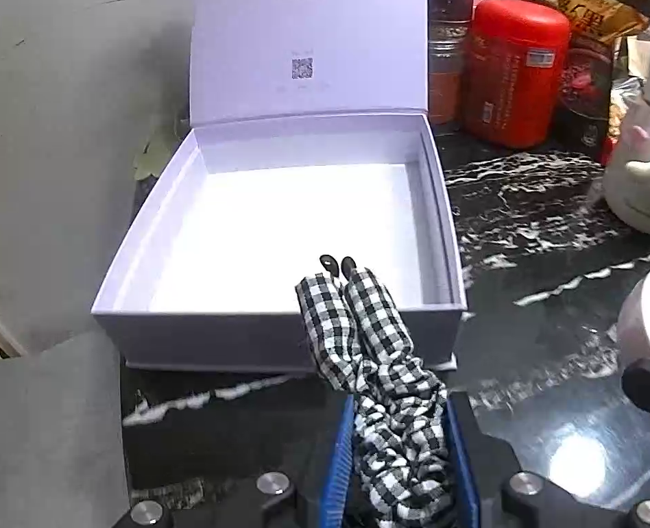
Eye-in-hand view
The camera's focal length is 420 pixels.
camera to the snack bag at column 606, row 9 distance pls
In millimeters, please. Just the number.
299
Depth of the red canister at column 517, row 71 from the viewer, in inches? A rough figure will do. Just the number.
14
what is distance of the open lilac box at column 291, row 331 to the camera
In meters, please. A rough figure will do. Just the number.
0.23
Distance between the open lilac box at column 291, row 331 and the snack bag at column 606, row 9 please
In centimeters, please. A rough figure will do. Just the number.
43
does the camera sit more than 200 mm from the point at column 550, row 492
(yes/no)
No.
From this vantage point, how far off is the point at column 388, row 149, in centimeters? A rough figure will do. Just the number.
38
